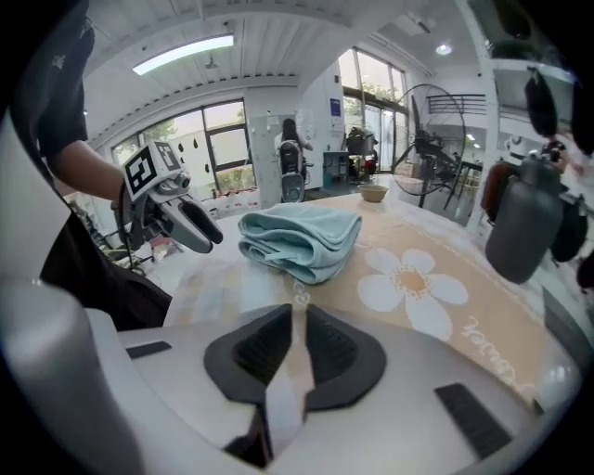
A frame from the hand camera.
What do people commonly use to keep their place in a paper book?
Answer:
A bookmark
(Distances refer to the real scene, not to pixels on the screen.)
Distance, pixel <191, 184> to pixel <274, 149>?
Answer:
~2.02 m.
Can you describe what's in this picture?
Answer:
A gripper's black-tipped jaws point toward a table with a flowered cloth and a folded light blue towel, while a person holds another gripper at the left and a bright room with large windows lies behind.
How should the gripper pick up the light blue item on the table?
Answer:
Pinch several layers together at a folded edge and lift slowly so it stays folded.
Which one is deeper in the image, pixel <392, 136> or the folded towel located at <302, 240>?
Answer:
Pixel <392, 136>.
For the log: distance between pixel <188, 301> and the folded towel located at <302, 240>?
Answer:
~0.19 m.
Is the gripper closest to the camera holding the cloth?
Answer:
No, there is nothing between its jaws.
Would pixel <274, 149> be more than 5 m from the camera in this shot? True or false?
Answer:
False.
